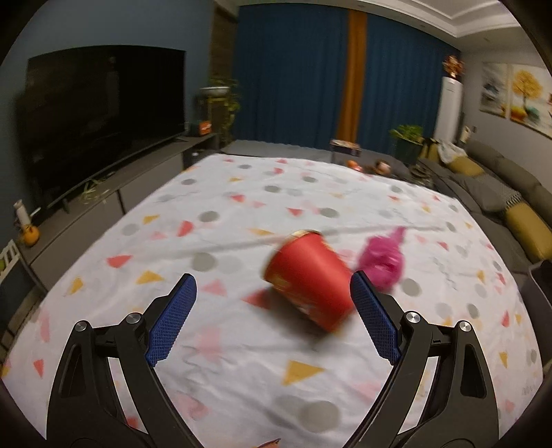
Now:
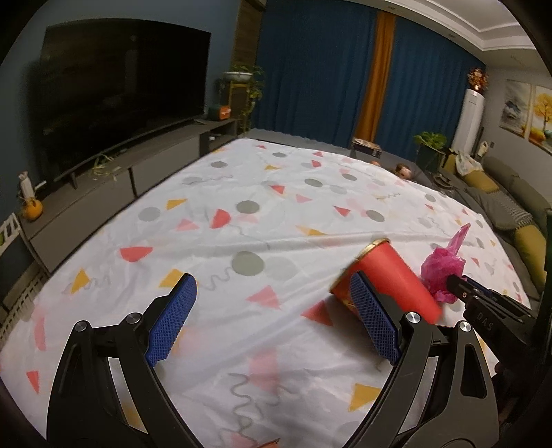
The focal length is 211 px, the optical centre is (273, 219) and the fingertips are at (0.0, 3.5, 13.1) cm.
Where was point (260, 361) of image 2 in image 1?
[206, 336]
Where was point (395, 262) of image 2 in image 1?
[318, 251]
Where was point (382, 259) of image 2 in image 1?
[305, 249]
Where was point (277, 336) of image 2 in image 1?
[221, 317]
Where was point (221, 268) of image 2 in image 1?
[182, 267]
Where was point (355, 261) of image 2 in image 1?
[277, 252]
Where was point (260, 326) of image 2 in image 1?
[208, 309]
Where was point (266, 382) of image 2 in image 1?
[211, 353]
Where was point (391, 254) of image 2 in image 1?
[314, 244]
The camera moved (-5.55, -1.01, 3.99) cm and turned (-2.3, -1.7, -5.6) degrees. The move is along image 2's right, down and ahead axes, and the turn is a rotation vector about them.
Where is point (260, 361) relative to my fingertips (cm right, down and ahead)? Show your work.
In image 1: (206, 336)
Lens distortion: too large to triangulate
Depth: about 12.7 cm
Right of the camera: about -1.0 cm
Down from the camera: about 10.3 cm
From the fingertips = (right, down, depth) - fingertips = (-1.0, 10.3, 12.7) - (0.0, 3.5, 13.1) = (-1.0, 6.8, -0.4) cm
Between the fingers? no
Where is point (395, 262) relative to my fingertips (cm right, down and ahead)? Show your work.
In image 1: (318, 251)
Lens distortion: too large to triangulate
Depth: about 14.3 cm
Right of the camera: about 9.6 cm
Down from the camera: about 3.4 cm
From the fingertips = (right, down, depth) - fingertips = (9.6, 3.4, 14.3) - (0.0, 3.5, 13.1) = (9.6, -0.1, 1.2) cm
Between the fingers? no
